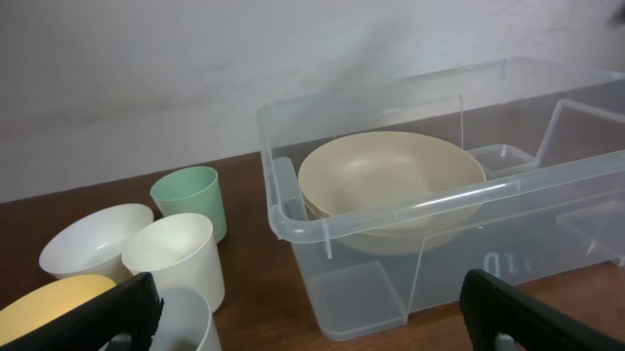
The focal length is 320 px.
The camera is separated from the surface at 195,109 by 58.3 cm.
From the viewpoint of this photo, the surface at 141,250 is 28.9 cm away.
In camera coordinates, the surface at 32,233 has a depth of 49.1 cm.
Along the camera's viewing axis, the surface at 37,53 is 50.3 cm out.
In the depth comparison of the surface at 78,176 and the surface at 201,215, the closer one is the surface at 201,215.
